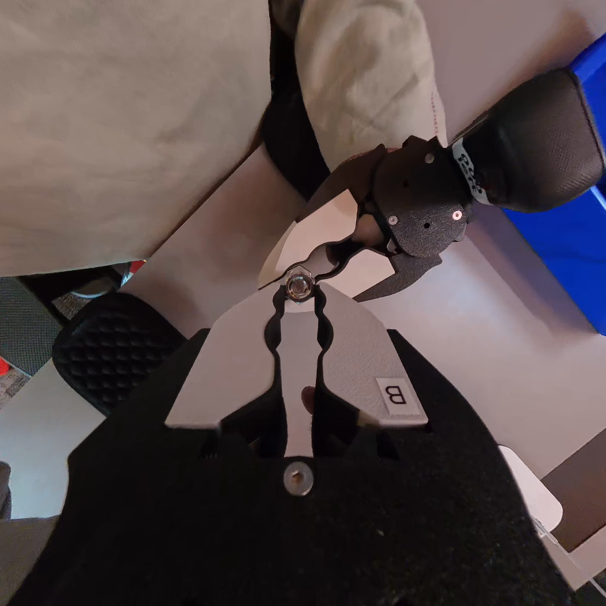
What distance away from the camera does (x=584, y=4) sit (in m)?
0.267

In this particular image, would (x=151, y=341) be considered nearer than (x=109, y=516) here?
No

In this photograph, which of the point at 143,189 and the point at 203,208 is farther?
the point at 203,208

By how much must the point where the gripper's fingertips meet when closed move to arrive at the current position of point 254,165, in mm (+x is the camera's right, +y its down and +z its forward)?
(-51, -141, 133)

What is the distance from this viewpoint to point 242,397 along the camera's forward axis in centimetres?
7.0

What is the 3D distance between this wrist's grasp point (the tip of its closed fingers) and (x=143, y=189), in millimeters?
182

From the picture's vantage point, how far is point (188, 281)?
0.958ft

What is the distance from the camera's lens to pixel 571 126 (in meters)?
0.082

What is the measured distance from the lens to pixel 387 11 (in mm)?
190

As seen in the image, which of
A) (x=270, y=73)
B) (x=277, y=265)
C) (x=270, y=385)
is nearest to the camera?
(x=270, y=385)

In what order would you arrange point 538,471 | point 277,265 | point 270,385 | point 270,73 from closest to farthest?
1. point 270,385
2. point 277,265
3. point 270,73
4. point 538,471

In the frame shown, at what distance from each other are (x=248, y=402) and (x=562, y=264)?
37.8 centimetres

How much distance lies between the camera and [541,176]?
0.089 metres

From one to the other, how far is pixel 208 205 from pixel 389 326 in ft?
0.828

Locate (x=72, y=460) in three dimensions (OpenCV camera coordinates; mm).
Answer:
(-109, 74, 120)

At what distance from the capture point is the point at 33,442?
0.312 m

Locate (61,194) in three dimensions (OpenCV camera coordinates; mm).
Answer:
(-169, -76, 178)

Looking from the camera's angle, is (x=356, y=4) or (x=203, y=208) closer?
(x=356, y=4)

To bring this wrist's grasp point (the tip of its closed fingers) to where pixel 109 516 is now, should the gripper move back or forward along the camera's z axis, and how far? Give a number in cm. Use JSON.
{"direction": "back", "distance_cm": 9.7}

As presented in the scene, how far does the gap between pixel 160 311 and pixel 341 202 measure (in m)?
0.242

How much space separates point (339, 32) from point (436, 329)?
304mm

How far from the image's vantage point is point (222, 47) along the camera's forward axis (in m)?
0.192

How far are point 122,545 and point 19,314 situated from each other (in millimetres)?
432

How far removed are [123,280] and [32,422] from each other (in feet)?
0.774

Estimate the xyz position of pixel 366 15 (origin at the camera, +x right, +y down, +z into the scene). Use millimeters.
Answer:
(48, -219, 194)

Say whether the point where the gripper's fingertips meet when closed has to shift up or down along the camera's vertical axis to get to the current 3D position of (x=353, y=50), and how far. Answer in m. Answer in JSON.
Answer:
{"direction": "up", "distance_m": 0.193}

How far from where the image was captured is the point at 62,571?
0.042 m
